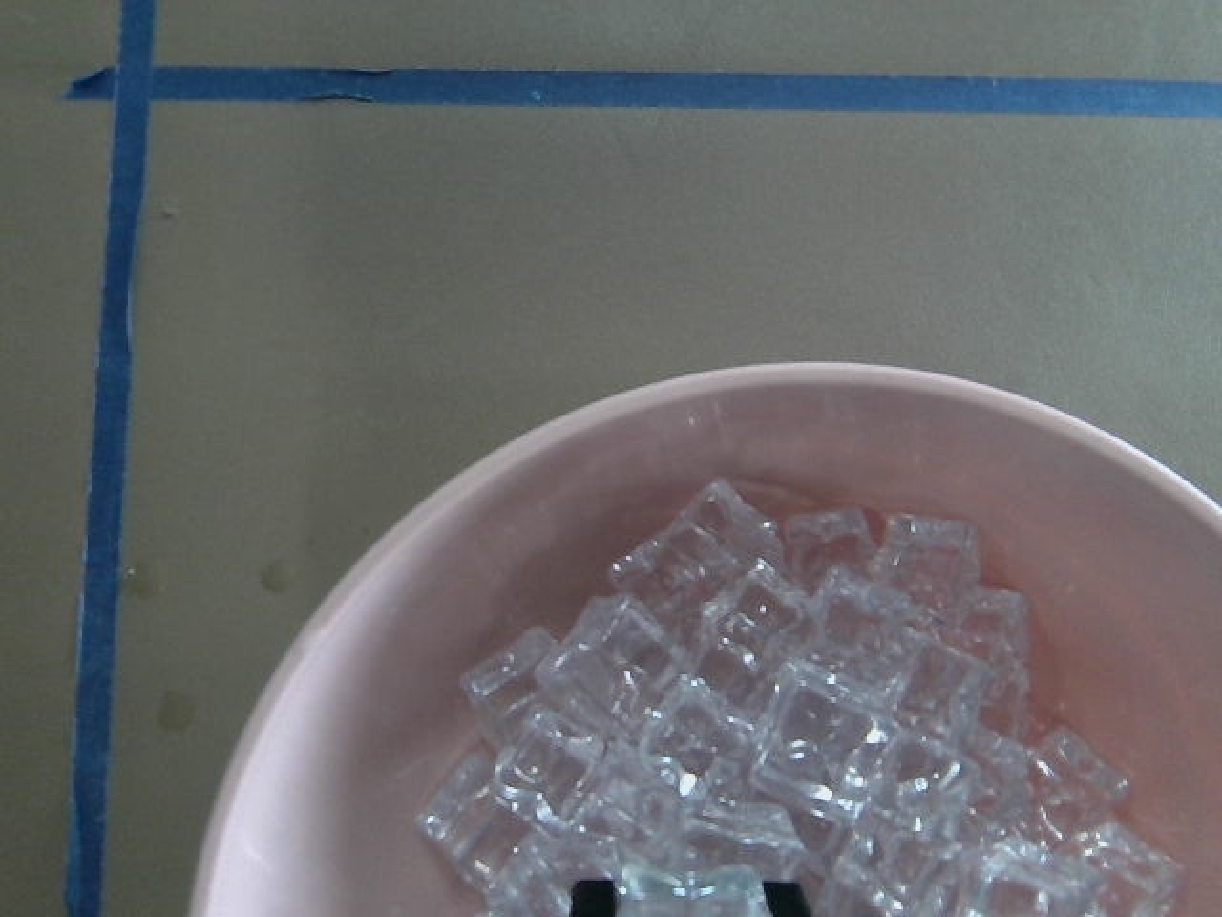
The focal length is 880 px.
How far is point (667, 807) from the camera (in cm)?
19.1
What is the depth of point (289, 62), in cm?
25.1
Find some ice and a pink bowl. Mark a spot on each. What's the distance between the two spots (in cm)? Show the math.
Ice: pixel (829, 539), depth ≈ 20.2 cm
Pink bowl: pixel (1110, 539), depth ≈ 16.4 cm
Difference across the image ≈ 4.3 cm
Depth difference = 20.2 - 16.4 = 3.8 cm
Straight-line distance = sqrt(difference across the image^2 + depth difference^2) = sqrt(4.3^2 + 3.8^2) = 5.7 cm
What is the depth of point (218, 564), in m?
0.243
